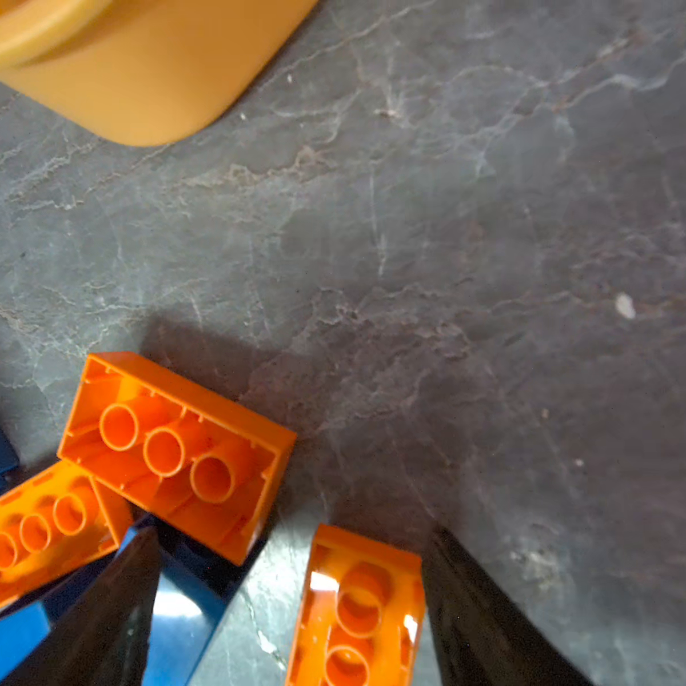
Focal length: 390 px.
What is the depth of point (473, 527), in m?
0.11
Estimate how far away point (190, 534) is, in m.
0.10
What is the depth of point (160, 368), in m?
0.13
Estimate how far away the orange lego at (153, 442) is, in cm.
11.4
